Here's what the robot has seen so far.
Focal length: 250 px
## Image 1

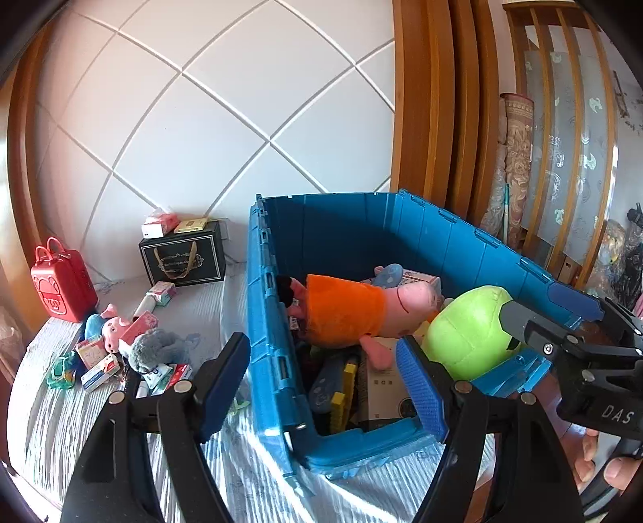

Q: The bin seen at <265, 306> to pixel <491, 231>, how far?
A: I'd say 113.6 centimeters.
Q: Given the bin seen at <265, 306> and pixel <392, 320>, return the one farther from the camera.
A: pixel <392, 320>
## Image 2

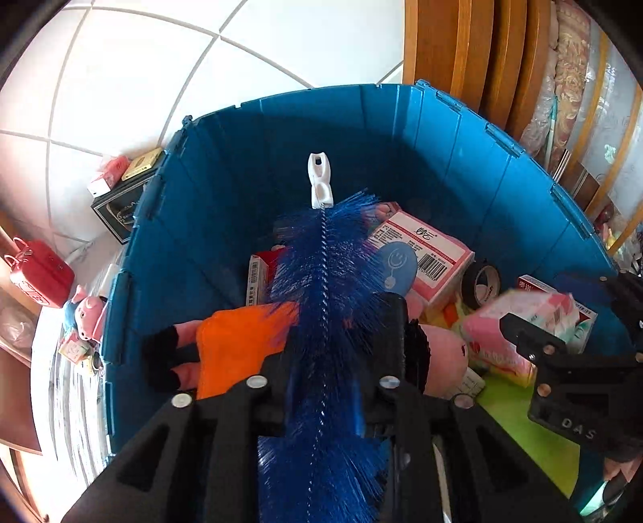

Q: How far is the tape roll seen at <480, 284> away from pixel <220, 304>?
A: Around 30.0 centimeters, point to point.
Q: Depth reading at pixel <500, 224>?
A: Somewhere near 23.9 centimeters.
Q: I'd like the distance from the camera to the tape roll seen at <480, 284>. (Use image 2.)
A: Approximately 24.7 centimeters.
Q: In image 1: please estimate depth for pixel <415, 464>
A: Depth: 29.9 centimeters.
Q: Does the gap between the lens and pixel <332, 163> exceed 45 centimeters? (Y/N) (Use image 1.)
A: Y.
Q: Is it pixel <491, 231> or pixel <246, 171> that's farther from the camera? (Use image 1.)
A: Farther: pixel <491, 231>
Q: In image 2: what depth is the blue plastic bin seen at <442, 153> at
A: Close to 31.3 centimeters.
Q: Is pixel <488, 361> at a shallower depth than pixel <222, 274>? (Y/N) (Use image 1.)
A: Y.
